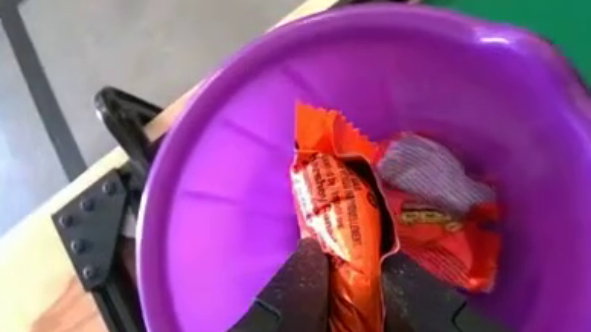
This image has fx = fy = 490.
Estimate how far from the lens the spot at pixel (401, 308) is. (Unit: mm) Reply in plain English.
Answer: The spot at pixel (401, 308) is at a depth of 77mm.
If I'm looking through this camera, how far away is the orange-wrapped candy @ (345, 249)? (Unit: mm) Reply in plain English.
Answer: The z-distance from the camera to the orange-wrapped candy @ (345, 249) is 95mm.
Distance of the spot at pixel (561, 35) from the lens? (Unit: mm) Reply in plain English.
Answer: The distance from the camera to the spot at pixel (561, 35) is 272mm.
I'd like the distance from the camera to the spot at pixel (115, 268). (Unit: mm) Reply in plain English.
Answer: Seen from the camera, the spot at pixel (115, 268) lies at a depth of 319mm.
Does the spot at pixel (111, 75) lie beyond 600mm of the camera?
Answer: Yes.
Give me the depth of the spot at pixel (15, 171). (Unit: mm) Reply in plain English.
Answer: The image puts the spot at pixel (15, 171) at a depth of 1451mm.
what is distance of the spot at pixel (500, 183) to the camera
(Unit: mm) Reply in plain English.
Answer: Looking through the camera, the spot at pixel (500, 183) is about 229mm away.
